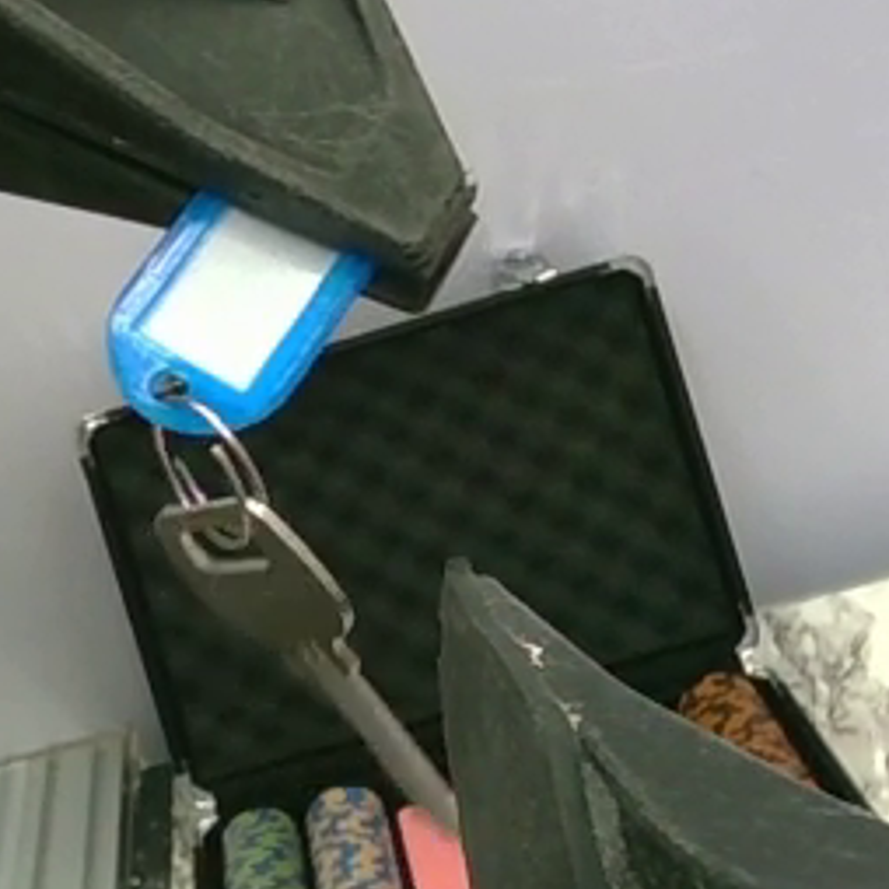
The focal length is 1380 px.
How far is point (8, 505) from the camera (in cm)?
77.3
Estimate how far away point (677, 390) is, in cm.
67.3
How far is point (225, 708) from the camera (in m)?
0.711
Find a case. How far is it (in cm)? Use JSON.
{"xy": [509, 432], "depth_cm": 69.3}
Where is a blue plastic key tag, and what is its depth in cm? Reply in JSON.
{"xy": [229, 309], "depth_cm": 15.0}
